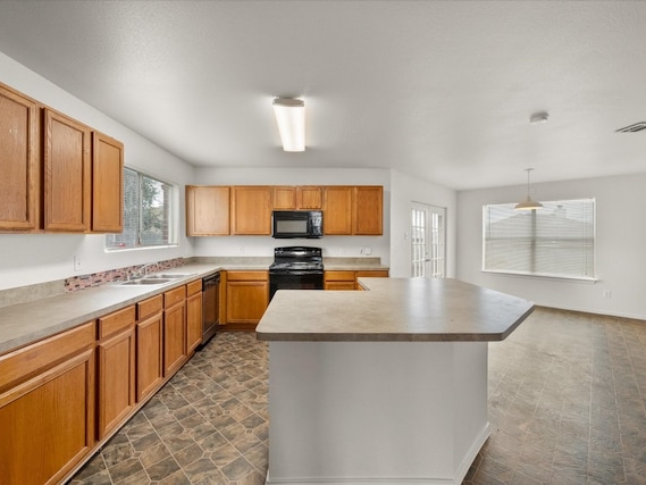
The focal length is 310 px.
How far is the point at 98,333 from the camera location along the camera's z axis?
189 cm

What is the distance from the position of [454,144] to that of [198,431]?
3.90 m

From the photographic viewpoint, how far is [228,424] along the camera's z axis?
7.47 feet

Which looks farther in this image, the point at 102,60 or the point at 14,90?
the point at 102,60

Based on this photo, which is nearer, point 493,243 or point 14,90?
point 14,90

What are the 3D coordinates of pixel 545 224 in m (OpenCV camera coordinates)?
(4.41, -0.36, 6.23)

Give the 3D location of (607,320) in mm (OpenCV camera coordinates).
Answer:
(4748, 1309, 5256)

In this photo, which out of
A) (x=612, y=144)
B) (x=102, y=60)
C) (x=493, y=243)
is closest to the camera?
(x=102, y=60)

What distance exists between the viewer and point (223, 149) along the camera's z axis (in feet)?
13.1

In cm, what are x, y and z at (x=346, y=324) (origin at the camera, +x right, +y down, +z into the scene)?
(12, 40, 152)

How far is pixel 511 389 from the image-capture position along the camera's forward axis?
9.44ft

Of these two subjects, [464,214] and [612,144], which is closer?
[612,144]

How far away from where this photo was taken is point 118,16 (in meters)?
1.59

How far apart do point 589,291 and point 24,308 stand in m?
7.76

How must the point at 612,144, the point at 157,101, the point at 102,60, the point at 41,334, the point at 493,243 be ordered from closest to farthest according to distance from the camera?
the point at 41,334 < the point at 102,60 < the point at 157,101 < the point at 612,144 < the point at 493,243

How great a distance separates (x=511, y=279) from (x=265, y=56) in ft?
21.9

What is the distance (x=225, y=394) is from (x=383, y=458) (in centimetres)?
159

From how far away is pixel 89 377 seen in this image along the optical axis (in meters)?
1.81

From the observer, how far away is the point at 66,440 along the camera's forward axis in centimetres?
166

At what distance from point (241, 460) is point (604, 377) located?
3.51m

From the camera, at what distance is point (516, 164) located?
471 centimetres

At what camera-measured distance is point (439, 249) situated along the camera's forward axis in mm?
6954

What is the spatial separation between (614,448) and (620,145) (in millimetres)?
3468
